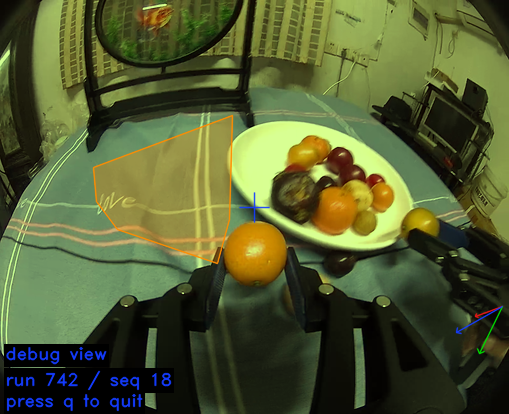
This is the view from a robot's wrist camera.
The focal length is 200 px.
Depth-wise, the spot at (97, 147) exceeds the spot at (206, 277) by 191 millimetres.
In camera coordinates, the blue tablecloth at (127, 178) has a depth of 222 millimetres.
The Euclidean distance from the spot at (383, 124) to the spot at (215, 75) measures 1070 millimetres.
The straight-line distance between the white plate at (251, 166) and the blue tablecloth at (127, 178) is 169 millimetres.
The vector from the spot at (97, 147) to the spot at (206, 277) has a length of 369 millimetres.
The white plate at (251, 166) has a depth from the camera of 246 millimetres.
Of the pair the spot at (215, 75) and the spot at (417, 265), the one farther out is the spot at (215, 75).
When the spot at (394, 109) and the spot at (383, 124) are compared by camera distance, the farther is the spot at (383, 124).
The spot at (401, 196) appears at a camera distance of 217 millimetres.
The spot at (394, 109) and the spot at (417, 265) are 1142 millimetres apart.
